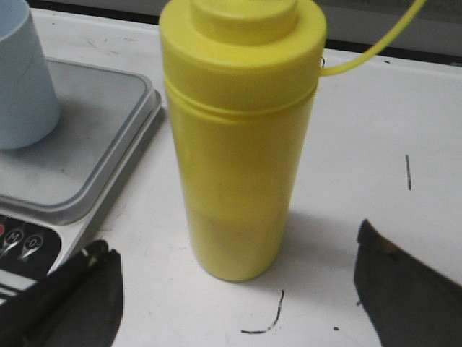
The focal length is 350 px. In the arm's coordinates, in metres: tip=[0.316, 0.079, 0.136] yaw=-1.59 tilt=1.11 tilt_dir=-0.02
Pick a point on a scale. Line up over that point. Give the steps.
Scale: pixel (56, 180)
Spot straight below the gripper: below the image
Gap right in the image ≈ -0.121 m
Gap up in the image ≈ 0.104 m
Image right, in the arm's axes = (cos(yaw), sin(yaw)) = (cos(-1.59), sin(-1.59)) = (-0.019, -1.000)
Image up, in the arm's axes = (-sin(yaw), cos(yaw)) = (1.000, -0.019)
Move = gap right · image right + gap up · image up = -0.121 · (-0.019, -1.000) + 0.104 · (1.000, -0.019) = (0.106, 0.119) m
Target = tip + move = (0.316, 0.079) + (0.106, 0.119) = (0.422, 0.198) m
Distance to move = √(0.106² + 0.119²) = 0.159 m
Lined up to begin with (within 0.02 m)? 0.159 ≥ 0.02, so no
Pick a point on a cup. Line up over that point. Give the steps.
Cup: pixel (29, 106)
Spot straight below the gripper: below the image
Gap right in the image ≈ -0.135 m
Gap up in the image ≈ 0.134 m
Image right, in the arm's axes = (cos(yaw), sin(yaw)) = (cos(-1.59), sin(-1.59)) = (-0.019, -1.000)
Image up, in the arm's axes = (-sin(yaw), cos(yaw)) = (1.000, -0.019)
Move = gap right · image right + gap up · image up = -0.135 · (-0.019, -1.000) + 0.134 · (1.000, -0.019) = (0.137, 0.132) m
Target = tip + move = (0.316, 0.079) + (0.137, 0.132) = (0.453, 0.211) m
Distance to move = √(0.137² + 0.132²) = 0.190 m
Lined up to begin with (within 0.02 m)? 0.190 ≥ 0.02, so no
